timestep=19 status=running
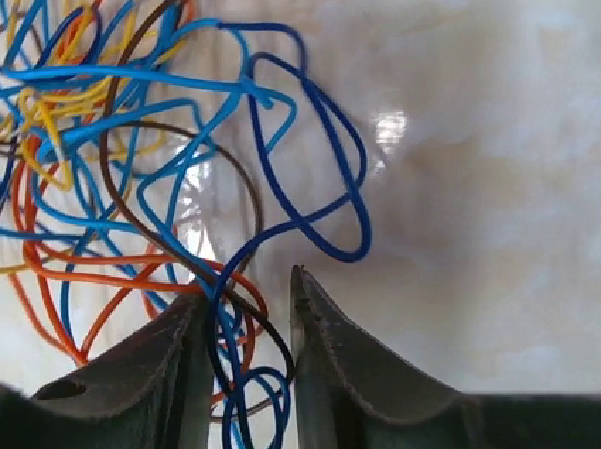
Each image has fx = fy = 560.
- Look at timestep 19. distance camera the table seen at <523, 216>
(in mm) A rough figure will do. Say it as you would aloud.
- One hundred thirty-five millimetres.
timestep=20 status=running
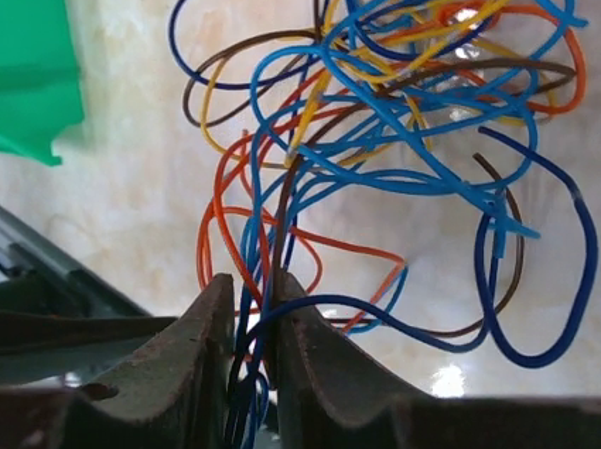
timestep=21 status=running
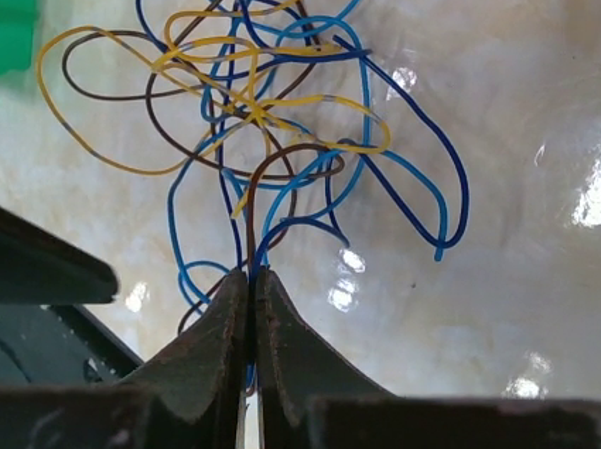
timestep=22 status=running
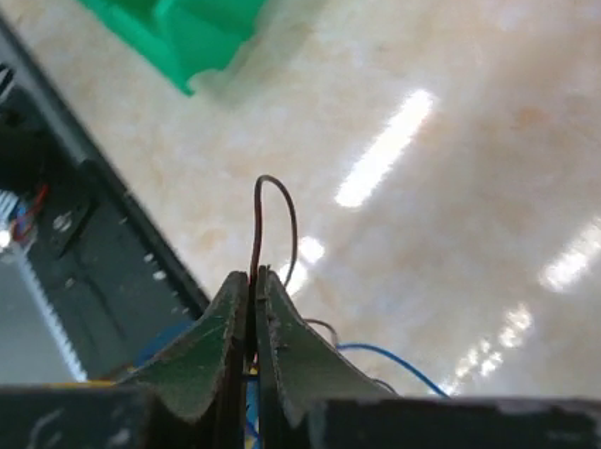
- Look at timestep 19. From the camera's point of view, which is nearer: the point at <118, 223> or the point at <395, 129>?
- The point at <395, 129>.
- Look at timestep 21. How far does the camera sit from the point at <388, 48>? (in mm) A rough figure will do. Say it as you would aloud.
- One hundred eighty-five millimetres.
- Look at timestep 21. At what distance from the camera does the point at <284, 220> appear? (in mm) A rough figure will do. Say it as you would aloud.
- Two hundred fifteen millimetres.
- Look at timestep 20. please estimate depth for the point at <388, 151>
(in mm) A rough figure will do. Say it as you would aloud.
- One hundred eighty-five millimetres.
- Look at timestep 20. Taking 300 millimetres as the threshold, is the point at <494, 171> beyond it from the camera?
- No.
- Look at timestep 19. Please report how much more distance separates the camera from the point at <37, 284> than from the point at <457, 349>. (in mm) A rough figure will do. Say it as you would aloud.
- Forty-eight millimetres.
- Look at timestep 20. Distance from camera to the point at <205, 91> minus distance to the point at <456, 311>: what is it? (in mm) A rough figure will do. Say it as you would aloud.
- Sixty-nine millimetres.
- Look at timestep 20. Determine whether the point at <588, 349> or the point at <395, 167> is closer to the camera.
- The point at <588, 349>.
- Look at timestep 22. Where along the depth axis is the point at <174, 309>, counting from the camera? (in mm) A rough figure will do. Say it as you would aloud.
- Three hundred ninety-four millimetres.
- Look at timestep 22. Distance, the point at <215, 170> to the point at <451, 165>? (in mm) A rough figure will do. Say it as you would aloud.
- One hundred sixty-eight millimetres.
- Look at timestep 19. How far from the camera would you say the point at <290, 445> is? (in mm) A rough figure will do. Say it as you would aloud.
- One hundred sixty-nine millimetres.
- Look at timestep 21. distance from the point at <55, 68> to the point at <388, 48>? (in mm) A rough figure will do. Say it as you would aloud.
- Two hundred thirty-two millimetres.
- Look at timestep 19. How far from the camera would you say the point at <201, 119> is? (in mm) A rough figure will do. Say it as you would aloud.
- One hundred sixty millimetres.
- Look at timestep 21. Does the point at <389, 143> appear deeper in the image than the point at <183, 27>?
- No.
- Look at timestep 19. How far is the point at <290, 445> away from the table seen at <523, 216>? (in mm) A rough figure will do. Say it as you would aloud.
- Ninety-five millimetres.
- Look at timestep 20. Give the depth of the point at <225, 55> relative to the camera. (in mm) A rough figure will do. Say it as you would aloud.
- Two hundred thirty-six millimetres.
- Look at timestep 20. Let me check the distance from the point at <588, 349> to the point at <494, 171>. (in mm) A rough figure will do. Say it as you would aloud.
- Fifty-five millimetres.
